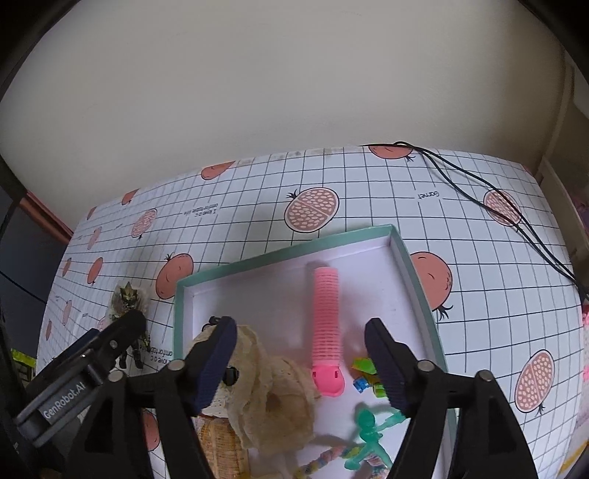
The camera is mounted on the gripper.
1. Assess: is the pink ribbed hair roller at pixel x=325, y=321 narrow enough for a finger spread of 1cm? Write 1 for yes and 0 for no.
0
2. the move from the pink ribbed hair roller at pixel x=325, y=321 to the shallow box at pixel x=284, y=254 in camera left/right, up/down, forward/back?
Left by 3.5cm, then up by 5.2cm, then forward by 4.2cm
